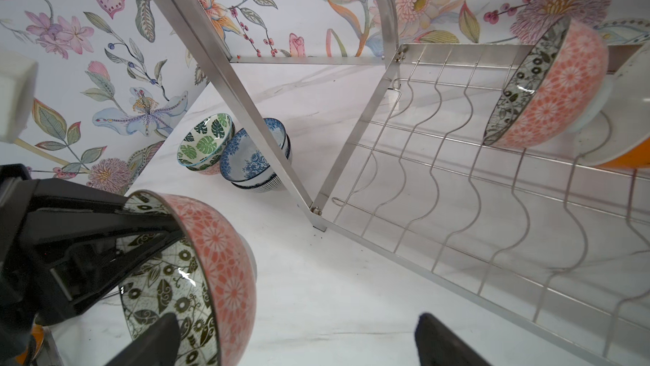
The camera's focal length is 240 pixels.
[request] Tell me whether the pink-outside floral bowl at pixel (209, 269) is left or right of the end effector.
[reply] left
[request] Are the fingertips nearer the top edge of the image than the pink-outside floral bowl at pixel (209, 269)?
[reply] no
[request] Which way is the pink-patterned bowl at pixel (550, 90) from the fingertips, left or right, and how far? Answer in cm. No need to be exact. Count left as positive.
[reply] -21
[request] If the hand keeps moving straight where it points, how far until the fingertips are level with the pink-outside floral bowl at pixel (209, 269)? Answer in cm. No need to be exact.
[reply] 2
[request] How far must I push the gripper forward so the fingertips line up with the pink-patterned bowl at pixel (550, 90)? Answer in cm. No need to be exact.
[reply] 15
